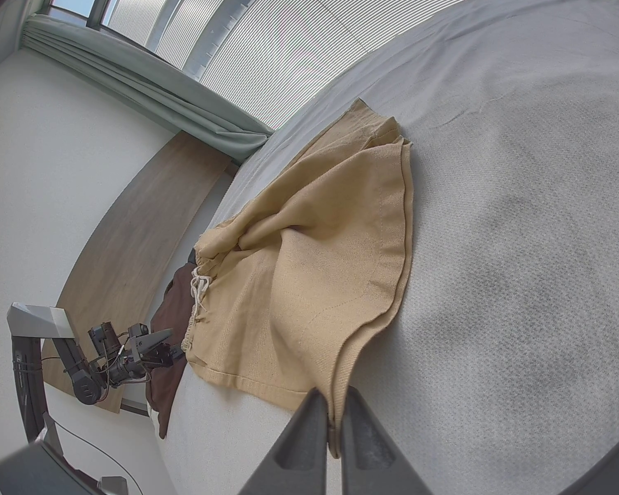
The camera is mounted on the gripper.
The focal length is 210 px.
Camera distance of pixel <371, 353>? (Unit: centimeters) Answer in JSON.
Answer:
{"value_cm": 10.2}
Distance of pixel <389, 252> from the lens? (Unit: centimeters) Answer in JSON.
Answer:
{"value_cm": 12.0}
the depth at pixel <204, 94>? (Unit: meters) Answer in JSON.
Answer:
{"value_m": 1.013}
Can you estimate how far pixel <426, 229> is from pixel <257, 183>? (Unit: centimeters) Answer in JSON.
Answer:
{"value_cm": 55.1}
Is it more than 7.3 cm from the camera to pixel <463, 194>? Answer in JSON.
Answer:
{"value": true}
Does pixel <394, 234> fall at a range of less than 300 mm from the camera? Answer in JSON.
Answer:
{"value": true}
